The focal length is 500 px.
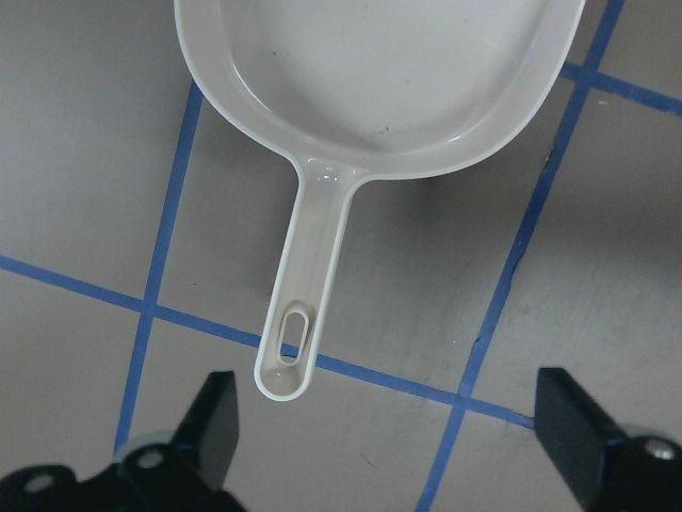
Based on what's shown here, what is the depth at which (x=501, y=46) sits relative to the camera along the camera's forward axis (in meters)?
0.31

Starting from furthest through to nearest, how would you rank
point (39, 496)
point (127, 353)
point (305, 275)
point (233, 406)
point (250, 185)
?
point (127, 353), point (250, 185), point (305, 275), point (233, 406), point (39, 496)

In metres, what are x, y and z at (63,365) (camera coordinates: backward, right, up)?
(-0.376, -0.217, -0.084)

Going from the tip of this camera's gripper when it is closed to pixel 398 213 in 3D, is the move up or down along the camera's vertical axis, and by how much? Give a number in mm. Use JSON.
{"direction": "up", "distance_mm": 67}

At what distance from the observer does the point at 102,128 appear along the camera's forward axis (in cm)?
33.7

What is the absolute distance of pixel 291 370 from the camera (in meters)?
0.28

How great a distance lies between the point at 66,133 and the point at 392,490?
35.2 cm

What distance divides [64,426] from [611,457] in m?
0.41

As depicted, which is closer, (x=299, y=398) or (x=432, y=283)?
(x=432, y=283)

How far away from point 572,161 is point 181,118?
261 millimetres

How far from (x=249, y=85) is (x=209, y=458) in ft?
0.86

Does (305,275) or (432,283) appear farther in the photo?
(432,283)

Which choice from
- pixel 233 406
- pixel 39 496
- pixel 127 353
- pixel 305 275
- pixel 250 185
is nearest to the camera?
pixel 39 496

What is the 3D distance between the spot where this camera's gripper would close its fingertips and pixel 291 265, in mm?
125

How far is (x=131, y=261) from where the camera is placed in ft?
1.17

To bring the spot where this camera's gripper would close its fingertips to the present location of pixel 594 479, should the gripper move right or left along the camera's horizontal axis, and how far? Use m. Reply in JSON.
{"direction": "right", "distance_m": 0.028}

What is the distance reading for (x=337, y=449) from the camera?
0.38 metres

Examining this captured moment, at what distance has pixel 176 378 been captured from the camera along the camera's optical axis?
0.37 metres

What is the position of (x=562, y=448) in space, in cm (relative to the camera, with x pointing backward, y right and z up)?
(-12.5, 5.3, -4.9)

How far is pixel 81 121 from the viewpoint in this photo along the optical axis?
0.34m

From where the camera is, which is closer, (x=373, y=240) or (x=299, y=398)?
(x=373, y=240)

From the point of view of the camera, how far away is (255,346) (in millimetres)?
365

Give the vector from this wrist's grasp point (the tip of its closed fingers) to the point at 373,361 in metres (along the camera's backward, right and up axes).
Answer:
(-0.205, 0.006, -0.039)

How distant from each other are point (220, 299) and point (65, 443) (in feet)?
0.58

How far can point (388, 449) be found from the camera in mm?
379

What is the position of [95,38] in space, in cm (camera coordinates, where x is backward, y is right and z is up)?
(-32.4, -16.6, 14.1)
